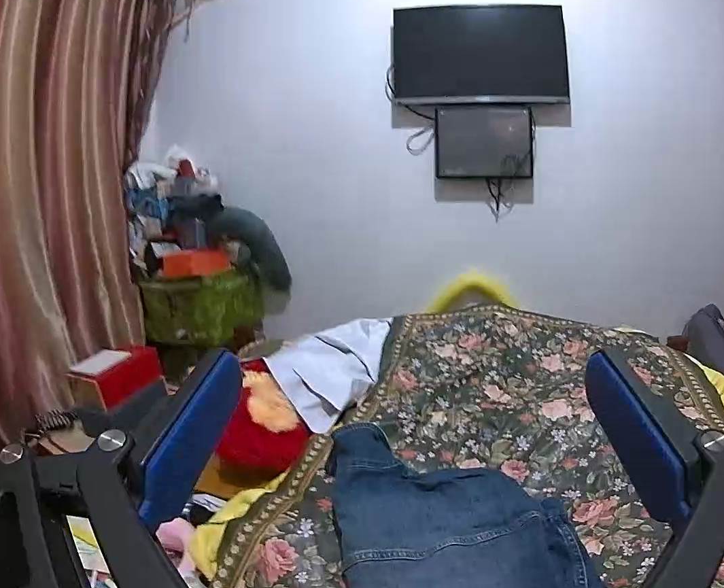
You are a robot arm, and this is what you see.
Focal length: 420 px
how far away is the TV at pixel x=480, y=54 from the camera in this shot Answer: 144.7 centimetres
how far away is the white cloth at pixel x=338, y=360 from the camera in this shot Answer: 95.1 centimetres
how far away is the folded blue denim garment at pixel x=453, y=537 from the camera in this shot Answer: 41.5 centimetres
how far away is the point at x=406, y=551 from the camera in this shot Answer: 40.1 centimetres
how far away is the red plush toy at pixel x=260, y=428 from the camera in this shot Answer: 71.2 centimetres
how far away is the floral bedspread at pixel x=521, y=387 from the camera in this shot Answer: 82.8 centimetres
